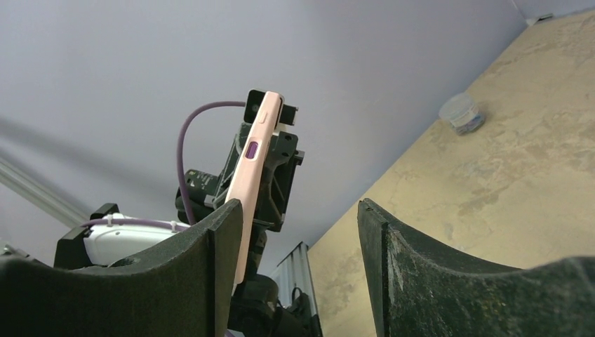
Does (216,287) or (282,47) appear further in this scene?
(282,47)

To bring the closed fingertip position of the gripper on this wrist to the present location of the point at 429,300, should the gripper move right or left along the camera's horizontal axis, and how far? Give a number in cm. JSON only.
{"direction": "right", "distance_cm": 2.9}

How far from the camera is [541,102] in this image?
455 millimetres

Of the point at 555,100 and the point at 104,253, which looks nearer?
the point at 104,253

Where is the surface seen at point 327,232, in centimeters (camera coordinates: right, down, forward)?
(5.7, 13.9, 72.9)

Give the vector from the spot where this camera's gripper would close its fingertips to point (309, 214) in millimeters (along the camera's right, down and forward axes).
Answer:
(16, 85, 599)

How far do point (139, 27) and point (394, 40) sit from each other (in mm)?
537

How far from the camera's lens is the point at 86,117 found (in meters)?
0.659

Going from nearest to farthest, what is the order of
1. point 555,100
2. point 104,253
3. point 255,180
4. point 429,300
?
point 429,300
point 255,180
point 104,253
point 555,100

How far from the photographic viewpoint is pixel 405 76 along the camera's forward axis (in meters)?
0.681

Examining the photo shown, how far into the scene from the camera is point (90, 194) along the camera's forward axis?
0.705 meters

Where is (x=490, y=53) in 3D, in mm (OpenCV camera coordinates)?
(420, -270, 679)

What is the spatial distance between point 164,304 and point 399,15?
28.72 inches

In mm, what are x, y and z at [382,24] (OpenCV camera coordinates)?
(169, -319, 652)

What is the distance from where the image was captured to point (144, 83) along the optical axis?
647 mm

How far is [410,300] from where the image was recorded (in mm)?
78

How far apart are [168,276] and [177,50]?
0.675m

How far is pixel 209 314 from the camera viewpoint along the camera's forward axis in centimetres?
9.5

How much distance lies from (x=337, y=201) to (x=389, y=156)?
6.44 inches

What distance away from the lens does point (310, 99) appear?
680 mm

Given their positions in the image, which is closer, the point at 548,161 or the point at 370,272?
the point at 370,272

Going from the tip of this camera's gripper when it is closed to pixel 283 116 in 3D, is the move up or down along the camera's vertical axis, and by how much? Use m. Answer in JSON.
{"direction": "up", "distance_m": 0.082}

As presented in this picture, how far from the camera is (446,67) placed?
0.681 m

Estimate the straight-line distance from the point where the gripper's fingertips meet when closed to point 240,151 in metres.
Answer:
0.138

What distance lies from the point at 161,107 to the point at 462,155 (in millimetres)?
612

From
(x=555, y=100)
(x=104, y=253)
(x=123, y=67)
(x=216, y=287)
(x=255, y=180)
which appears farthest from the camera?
(x=123, y=67)

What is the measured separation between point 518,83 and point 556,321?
62.6cm
